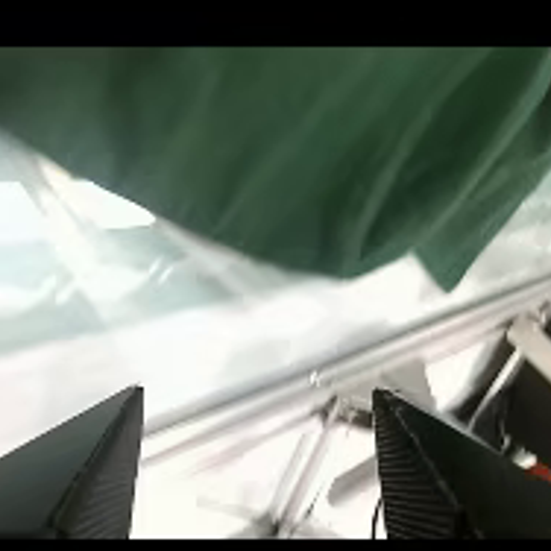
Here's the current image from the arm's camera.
Of point (x=379, y=148) and point (x=329, y=400), the camera is closer to point (x=379, y=148).
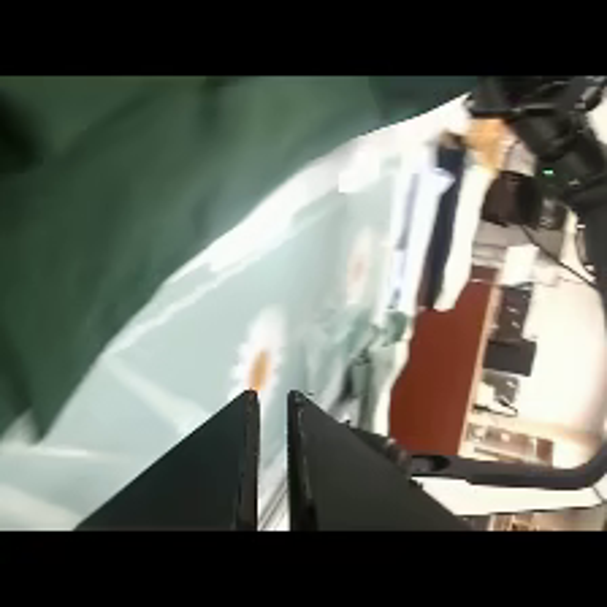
Of point (x=372, y=391) and point (x=429, y=280), the camera is closer to point (x=372, y=391).
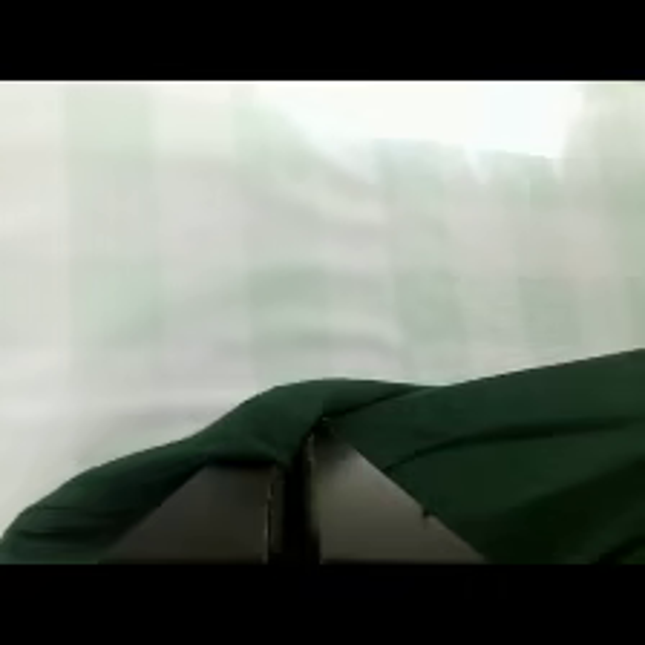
Of point (x=562, y=131) and point (x=151, y=280), the camera is closer to point (x=151, y=280).
